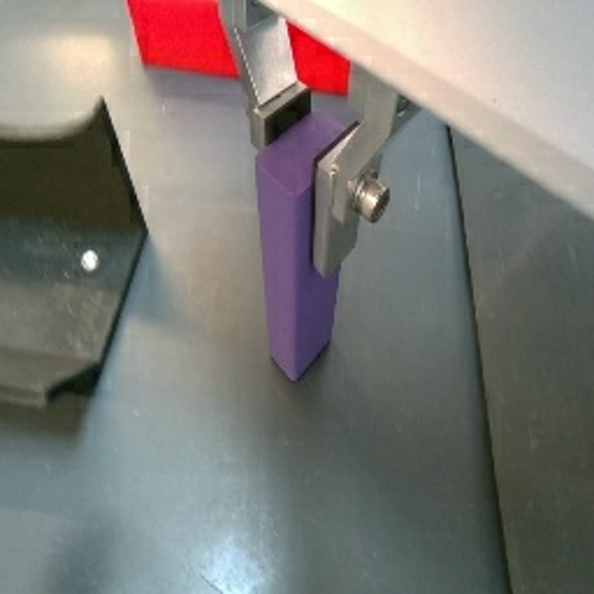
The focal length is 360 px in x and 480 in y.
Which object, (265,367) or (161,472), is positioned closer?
(161,472)

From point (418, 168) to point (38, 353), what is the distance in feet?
0.87

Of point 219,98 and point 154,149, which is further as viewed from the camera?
point 219,98

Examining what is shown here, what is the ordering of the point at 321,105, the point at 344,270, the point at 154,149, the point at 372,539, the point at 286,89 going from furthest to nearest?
the point at 321,105, the point at 154,149, the point at 344,270, the point at 372,539, the point at 286,89

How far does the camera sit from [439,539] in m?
0.17

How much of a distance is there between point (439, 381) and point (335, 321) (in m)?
0.06

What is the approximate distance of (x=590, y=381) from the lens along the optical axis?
0.15 m

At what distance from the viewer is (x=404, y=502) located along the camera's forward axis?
0.17 m

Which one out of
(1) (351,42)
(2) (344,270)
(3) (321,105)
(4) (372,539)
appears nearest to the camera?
(1) (351,42)

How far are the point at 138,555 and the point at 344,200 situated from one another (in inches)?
5.81

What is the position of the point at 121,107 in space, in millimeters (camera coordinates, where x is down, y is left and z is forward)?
(-118, 141, 300)

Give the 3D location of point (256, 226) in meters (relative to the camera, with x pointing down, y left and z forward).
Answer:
(-0.036, 0.023, 0.245)

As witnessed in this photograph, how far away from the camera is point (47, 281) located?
215 mm

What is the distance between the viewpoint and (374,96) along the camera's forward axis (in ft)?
0.31

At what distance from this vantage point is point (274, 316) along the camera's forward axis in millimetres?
181

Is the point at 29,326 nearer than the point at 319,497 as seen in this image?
No

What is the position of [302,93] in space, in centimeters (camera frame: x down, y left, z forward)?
(-5.6, -0.5, 13.3)

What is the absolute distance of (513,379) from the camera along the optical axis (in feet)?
0.59

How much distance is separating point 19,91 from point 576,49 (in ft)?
1.27

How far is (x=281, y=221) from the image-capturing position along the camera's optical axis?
134 millimetres

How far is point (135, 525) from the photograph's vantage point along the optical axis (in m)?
0.17

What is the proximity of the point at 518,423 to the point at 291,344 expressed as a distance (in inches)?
4.41

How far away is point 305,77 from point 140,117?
0.14m
